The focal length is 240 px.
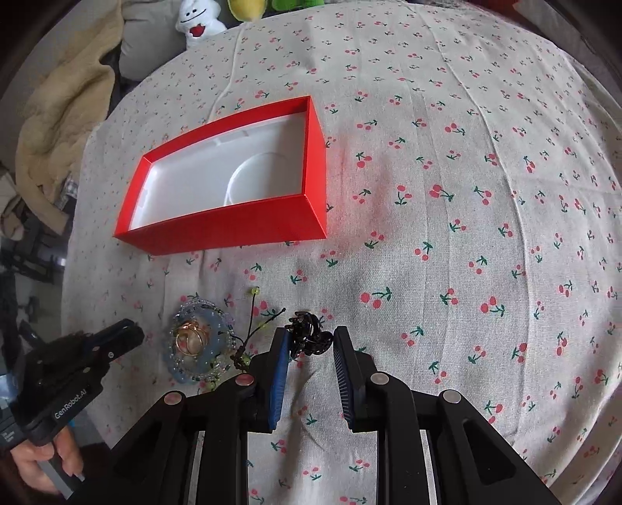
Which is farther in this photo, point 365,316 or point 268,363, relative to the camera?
point 365,316

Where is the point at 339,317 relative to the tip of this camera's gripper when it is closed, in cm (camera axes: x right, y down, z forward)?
(1.6, -0.9, 2.0)

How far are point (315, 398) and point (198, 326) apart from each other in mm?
107

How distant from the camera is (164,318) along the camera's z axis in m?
0.19

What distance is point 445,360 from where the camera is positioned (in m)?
0.12

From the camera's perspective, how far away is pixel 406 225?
0.482ft

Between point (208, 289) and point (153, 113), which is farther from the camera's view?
point (153, 113)

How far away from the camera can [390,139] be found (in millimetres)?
168

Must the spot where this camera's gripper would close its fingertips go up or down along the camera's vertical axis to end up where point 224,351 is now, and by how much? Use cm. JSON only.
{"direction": "down", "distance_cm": 2.2}

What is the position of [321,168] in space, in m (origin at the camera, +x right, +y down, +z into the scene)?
(0.007, -0.074, 0.158)

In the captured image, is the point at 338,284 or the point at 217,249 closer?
the point at 338,284

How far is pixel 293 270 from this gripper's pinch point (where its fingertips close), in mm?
53

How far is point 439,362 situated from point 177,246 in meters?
0.22

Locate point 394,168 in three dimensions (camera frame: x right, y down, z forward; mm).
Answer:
(62, -80, 161)

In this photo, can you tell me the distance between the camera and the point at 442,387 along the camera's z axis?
0.12 m

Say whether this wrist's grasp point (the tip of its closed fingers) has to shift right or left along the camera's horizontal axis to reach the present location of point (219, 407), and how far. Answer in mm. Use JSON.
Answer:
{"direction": "left", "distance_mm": 28}

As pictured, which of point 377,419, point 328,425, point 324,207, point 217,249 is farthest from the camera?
point 217,249

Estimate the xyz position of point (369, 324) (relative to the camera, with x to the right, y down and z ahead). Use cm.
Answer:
(3.5, 3.1, 14.2)

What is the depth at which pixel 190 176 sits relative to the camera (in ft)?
0.57

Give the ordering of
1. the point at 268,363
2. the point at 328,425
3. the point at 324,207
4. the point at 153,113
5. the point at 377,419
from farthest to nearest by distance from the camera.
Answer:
1. the point at 153,113
2. the point at 324,207
3. the point at 328,425
4. the point at 268,363
5. the point at 377,419

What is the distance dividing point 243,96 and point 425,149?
8.26 inches

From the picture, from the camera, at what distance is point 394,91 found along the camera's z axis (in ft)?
0.56

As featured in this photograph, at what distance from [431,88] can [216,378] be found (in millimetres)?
332

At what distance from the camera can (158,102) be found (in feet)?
0.93

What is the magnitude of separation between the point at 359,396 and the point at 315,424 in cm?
8.4

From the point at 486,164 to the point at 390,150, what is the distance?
0.271 ft

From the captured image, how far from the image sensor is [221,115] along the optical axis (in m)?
0.22
